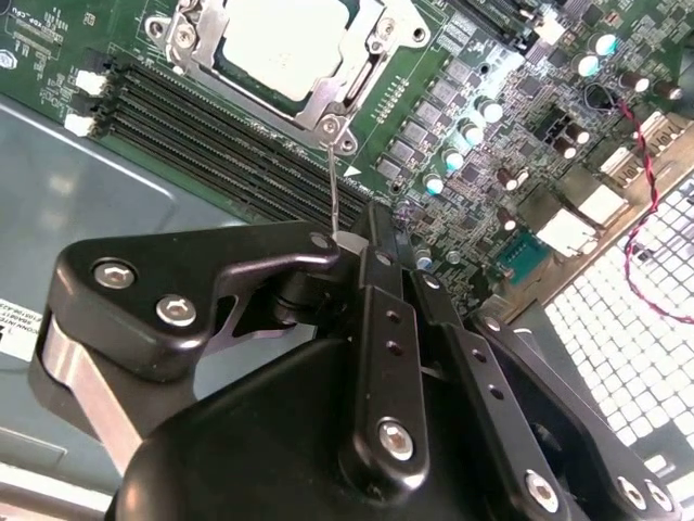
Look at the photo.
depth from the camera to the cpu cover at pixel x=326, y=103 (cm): 18.6
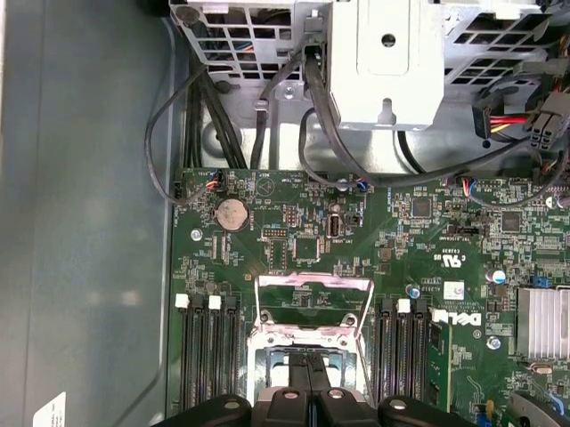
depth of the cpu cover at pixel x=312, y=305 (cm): 22.9
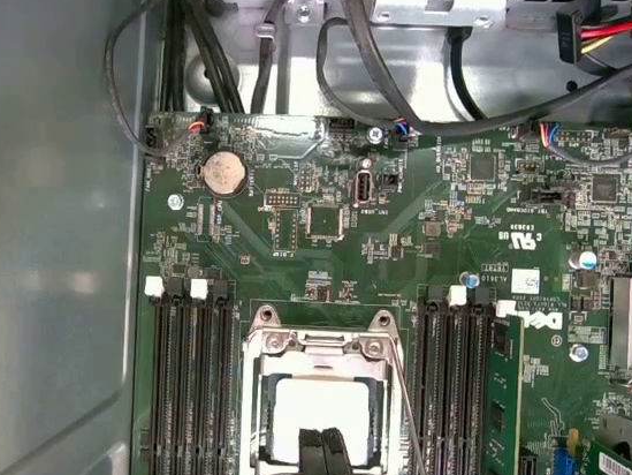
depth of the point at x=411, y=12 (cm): 14.6
